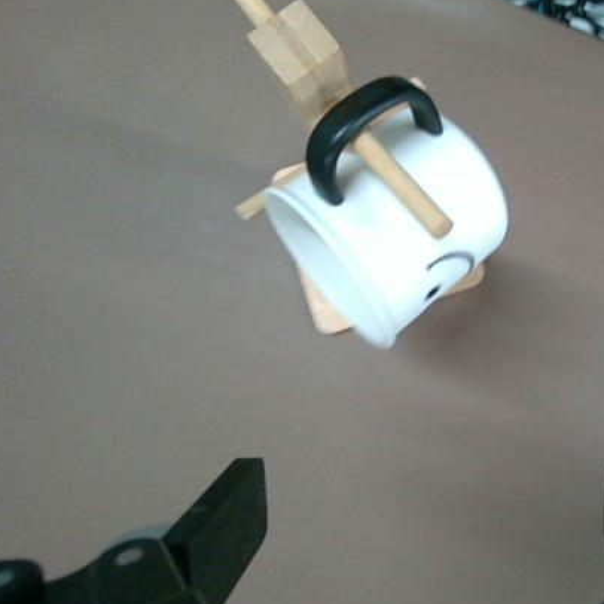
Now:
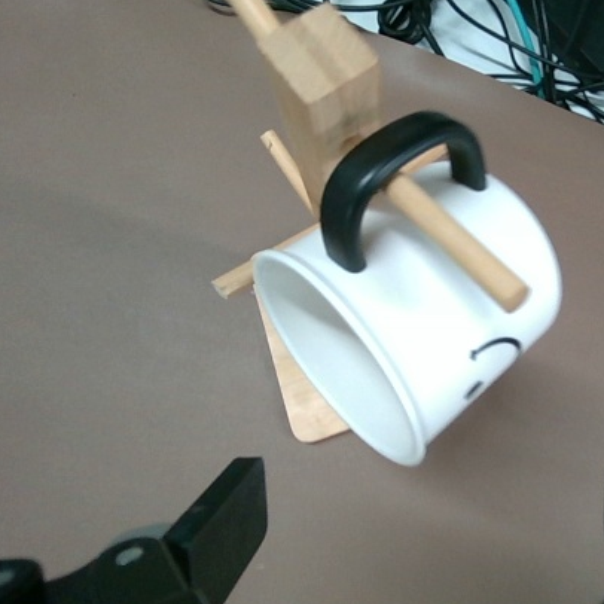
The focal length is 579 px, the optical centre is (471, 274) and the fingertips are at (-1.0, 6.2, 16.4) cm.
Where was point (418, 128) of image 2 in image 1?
[381, 92]
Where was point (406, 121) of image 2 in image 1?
[372, 86]
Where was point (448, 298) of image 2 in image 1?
[406, 224]
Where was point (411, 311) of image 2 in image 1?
[377, 234]
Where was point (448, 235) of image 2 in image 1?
[396, 181]
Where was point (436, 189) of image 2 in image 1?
[394, 140]
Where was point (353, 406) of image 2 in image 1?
[351, 306]
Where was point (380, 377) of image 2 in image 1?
[356, 287]
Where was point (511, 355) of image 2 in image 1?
[464, 265]
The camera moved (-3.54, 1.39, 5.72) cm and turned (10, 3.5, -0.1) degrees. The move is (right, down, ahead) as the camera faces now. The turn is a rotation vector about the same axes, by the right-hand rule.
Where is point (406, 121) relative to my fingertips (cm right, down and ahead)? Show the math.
In image 1: (372, 86)
Lens distortion: small
With the camera's turn undone = (372, 86) rotated by (-10, -3.5, 0.1) degrees = (340, 191)
Disparity in y = 191 - 121 = 70 px
Pixels from centre = 191 - 274 = -83 px
Depth = (focal length × move down - pixels from centre × move ahead) / disparity = (579 × 1.39 - (-83) × 5.72) / 70 = (804.81 - (-474.76)) / 70 = 1279.57 / 70 = 18.3 cm
Right of the camera = (x - centre x) × depth / focal length = (406 - 471) × 18.3 / 579 = -2.1 cm
Down from the camera = (y - centre y) × depth / focal length = (121 - 274) × 18.3 / 579 = -4.8 cm
Offset = (right, down, depth) - fingertips = (-2.1, -4.8, 18.3) - (-1.0, 6.2, 16.4) = (-1.1, -11.0, 1.9) cm
Between the fingers? no
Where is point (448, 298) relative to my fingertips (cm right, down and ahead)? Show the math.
In image 1: (406, 224)
Lens distortion: small
With the camera's turn undone = (406, 224) rotated by (-10, -3.5, 0.1) degrees = (370, 325)
Disparity in x = 370 - 448 = -78 px
Pixels from centre = 370 - 471 = -101 px
Depth = (focal length × move right - pixels from centre × move ahead) / disparity = (579 × (-3.54) - (-101) × 5.72) / (-78) = (-2049.66 - (-577.72)) / (-78) = -1471.94 / (-78) = 18.9 cm
Right of the camera = (x - centre x) × depth / focal length = (448 - 471) × 18.9 / 579 = -0.8 cm
Down from the camera = (y - centre y) × depth / focal length = (298 - 274) × 18.9 / 579 = 0.8 cm
Offset = (right, down, depth) - fingertips = (-0.8, 0.8, 18.9) - (-1.0, 6.2, 16.4) = (0.2, -5.4, 2.5) cm
Between the fingers? no
